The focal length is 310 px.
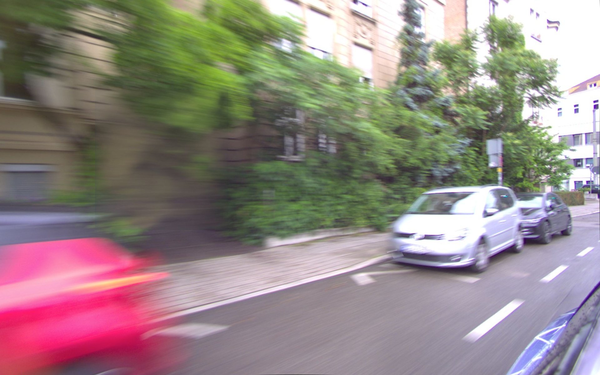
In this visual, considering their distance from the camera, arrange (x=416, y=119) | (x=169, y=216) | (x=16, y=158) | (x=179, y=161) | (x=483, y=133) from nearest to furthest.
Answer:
1. (x=16, y=158)
2. (x=416, y=119)
3. (x=169, y=216)
4. (x=179, y=161)
5. (x=483, y=133)

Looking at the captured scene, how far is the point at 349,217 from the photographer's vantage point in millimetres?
10139

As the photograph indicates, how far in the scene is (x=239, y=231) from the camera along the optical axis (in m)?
8.45

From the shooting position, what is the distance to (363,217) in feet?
34.1

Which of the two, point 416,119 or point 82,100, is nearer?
point 82,100

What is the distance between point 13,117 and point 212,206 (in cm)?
539

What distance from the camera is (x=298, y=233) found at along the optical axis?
27.6 feet

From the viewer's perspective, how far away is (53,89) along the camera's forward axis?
23.0ft

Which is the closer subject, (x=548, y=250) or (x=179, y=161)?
(x=548, y=250)

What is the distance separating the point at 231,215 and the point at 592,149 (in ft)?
181

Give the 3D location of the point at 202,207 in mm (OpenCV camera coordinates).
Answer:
(-3759, 903, 12506)

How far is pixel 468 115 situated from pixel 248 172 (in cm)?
1006

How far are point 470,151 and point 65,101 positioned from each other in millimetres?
15565

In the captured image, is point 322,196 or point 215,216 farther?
point 215,216

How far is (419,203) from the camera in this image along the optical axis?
24.3ft

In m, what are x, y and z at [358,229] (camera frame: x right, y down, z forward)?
(2.05, 1.43, 10.12)

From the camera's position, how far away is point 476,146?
1617cm

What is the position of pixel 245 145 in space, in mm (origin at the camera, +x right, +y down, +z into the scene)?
(-1729, -1267, 10642)

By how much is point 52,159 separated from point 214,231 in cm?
450

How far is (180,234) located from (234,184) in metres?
2.17

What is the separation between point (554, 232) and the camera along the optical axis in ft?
29.1

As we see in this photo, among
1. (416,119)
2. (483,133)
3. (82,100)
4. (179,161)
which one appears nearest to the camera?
(82,100)

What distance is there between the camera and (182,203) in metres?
14.4
